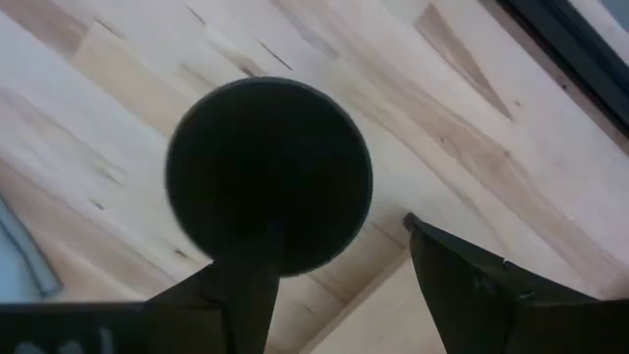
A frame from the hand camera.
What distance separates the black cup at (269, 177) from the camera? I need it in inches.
4.7in
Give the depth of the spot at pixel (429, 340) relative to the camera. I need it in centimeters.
23.3cm
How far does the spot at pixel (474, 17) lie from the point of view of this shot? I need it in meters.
0.221m
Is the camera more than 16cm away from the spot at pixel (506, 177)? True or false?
true
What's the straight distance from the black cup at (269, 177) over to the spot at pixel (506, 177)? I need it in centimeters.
21.2cm
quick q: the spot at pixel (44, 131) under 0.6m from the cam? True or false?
true
